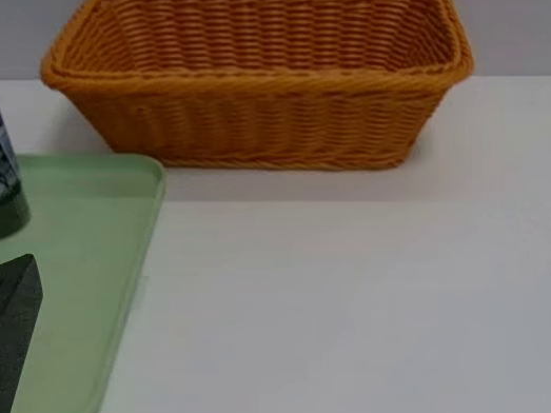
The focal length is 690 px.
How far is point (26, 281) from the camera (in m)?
0.113
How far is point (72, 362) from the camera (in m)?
0.374
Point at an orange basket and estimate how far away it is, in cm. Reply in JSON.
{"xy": [280, 110], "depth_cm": 45.8}
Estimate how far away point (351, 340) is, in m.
0.379
